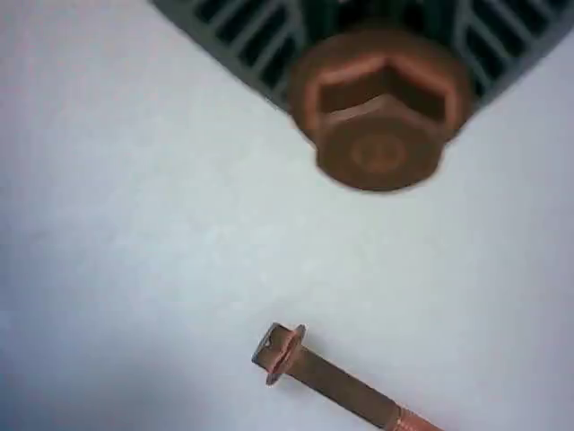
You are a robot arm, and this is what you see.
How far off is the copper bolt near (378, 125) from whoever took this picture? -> ~0.066 metres.
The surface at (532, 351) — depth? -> ~0.264 metres.
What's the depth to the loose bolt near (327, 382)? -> ~0.236 metres.
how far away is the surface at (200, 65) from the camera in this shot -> ~0.299 metres.
